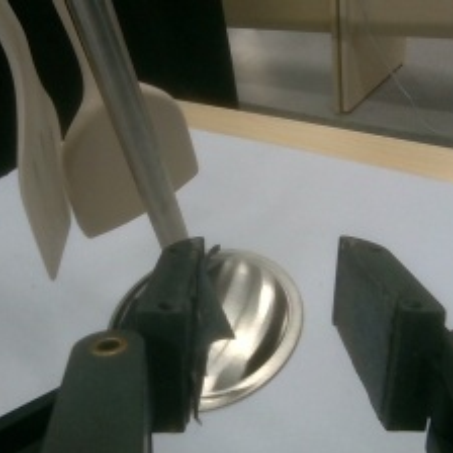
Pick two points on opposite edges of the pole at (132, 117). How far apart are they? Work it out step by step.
Physical size ≈ 2.0 cm
Edge pixels: (111, 125), (149, 111)
Apparent size = sqrt((149 - 111)^2 + (125 - 111)^2) = 40 px
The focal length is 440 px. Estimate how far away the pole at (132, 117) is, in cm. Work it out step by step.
Depth = focal length * physical size / apparent size = 440 * 2.0 / 40 = 22.0 cm
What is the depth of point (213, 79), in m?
1.49
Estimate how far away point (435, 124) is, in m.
1.68
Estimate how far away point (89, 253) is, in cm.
41.3
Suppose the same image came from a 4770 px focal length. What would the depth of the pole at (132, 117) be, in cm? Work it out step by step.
Depth = focal length * physical size / apparent size = 4770 * 2.0 / 40 = 238.5 cm
